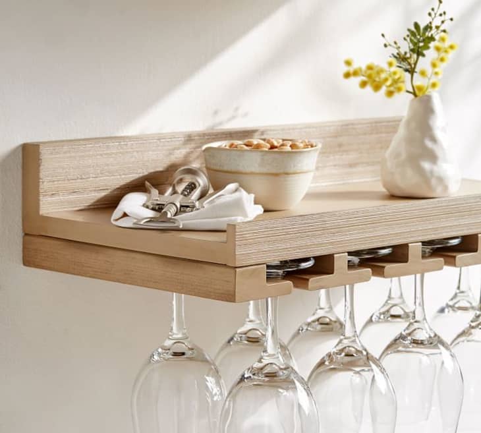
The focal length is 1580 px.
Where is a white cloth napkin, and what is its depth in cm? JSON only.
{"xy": [198, 219], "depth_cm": 151.2}
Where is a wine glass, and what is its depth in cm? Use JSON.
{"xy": [178, 385], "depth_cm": 159.1}
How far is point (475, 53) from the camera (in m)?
2.061
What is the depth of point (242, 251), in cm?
144.7
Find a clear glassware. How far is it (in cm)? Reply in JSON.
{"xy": [424, 375], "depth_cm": 170.7}
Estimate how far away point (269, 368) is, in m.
1.531
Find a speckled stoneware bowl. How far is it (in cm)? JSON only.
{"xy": [263, 173], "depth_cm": 158.7}
